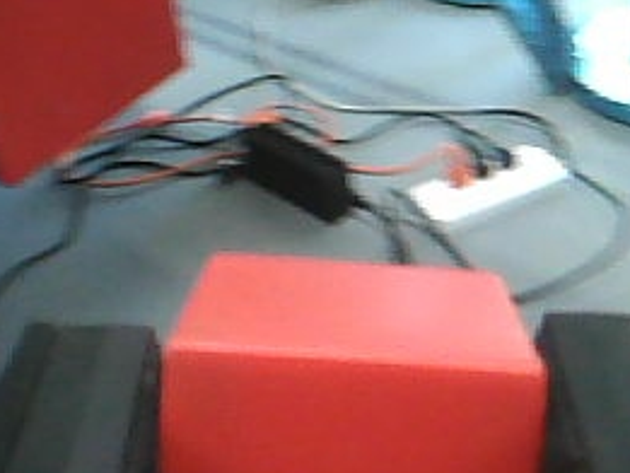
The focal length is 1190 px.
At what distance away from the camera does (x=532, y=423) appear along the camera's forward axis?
102 mm

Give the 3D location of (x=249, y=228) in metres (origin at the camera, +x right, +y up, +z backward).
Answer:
(-0.088, 0.013, -1.632)

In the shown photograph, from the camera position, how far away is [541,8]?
1.659m

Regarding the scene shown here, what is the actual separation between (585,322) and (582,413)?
13 millimetres

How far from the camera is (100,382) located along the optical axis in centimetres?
10.1

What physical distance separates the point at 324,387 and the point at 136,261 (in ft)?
4.995

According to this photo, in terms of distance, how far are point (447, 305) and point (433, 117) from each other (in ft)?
5.536

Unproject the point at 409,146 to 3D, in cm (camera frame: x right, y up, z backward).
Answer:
(13.8, 13.3, -173.4)

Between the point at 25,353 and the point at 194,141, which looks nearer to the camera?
the point at 25,353

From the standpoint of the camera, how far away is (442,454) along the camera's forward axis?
0.102 m

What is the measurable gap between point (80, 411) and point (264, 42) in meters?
1.907

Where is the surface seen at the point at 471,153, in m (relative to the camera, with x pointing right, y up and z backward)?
(0.227, 0.120, -1.709)

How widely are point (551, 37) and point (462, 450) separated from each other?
1678 millimetres

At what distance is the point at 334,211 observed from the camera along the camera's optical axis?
1629 millimetres

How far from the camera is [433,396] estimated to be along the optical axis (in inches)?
3.96

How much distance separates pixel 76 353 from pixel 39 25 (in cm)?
102.4

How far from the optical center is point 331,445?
0.334ft

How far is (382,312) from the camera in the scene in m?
0.108

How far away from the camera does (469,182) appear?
166.0 cm
